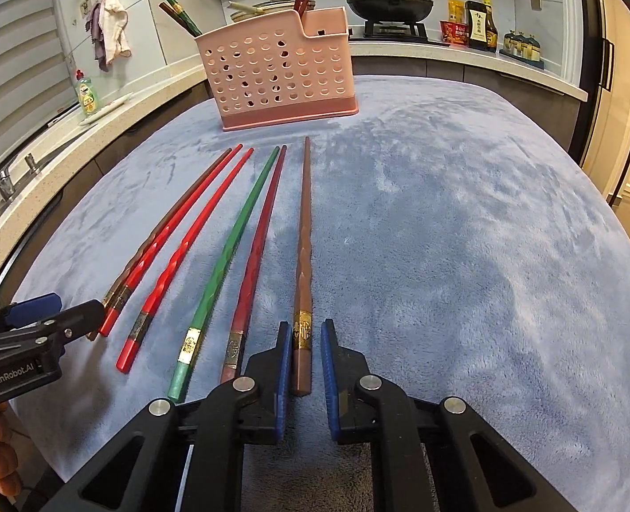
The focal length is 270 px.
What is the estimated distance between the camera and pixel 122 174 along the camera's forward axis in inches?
12.70

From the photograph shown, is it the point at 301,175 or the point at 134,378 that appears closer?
the point at 134,378

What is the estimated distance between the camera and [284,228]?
0.582 feet

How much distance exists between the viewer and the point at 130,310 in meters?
0.149

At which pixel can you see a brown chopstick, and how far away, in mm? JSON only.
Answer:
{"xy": [304, 249], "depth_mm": 158}

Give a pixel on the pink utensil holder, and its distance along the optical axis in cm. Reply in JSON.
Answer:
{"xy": [281, 78], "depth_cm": 27.4}

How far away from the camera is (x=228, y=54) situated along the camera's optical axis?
0.826 ft

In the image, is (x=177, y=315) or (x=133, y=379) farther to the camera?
(x=177, y=315)

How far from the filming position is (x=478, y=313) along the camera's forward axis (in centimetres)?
11.4

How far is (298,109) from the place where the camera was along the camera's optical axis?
30.3 centimetres

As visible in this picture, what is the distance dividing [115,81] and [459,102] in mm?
1119

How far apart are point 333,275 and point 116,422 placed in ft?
0.482

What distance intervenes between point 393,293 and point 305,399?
0.066m

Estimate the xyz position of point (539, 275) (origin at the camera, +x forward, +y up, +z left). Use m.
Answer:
(0.120, -0.010, -0.131)

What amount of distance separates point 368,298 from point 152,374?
120 millimetres

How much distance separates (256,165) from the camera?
244 millimetres

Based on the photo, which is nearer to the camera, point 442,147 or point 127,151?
point 442,147

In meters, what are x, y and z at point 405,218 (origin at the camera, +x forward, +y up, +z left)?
(0.166, 0.024, -0.057)

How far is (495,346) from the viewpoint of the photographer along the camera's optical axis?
0.331ft
